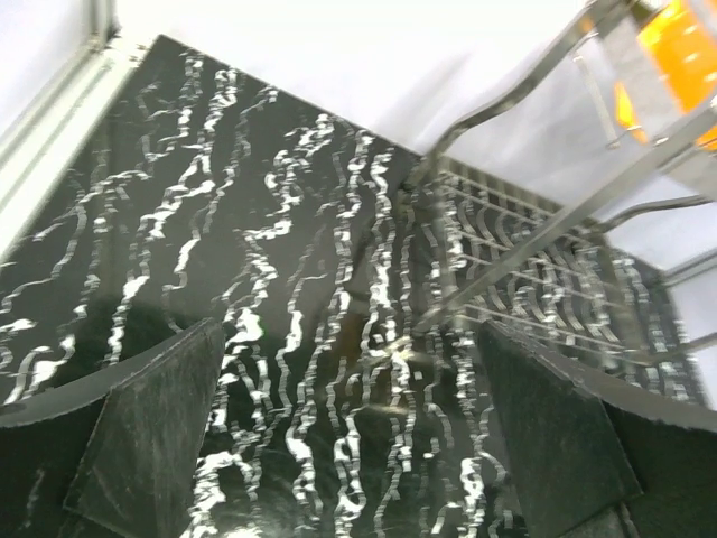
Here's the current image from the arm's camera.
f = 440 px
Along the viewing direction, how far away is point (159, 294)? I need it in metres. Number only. 0.460
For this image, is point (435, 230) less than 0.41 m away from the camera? no
